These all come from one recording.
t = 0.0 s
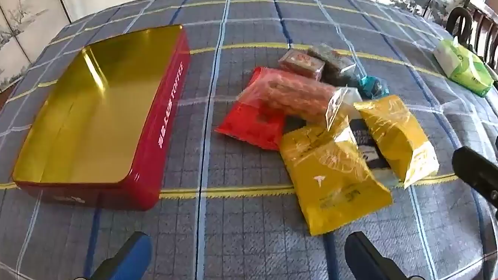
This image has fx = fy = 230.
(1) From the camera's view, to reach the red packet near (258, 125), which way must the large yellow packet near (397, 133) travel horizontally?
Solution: left
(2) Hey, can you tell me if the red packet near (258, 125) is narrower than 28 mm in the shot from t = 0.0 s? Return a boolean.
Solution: false
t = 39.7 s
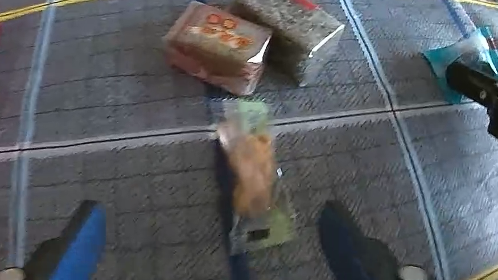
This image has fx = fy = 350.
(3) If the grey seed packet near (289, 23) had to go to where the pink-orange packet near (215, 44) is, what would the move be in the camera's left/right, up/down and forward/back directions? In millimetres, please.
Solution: 39 to the left; 13 down; 5 back
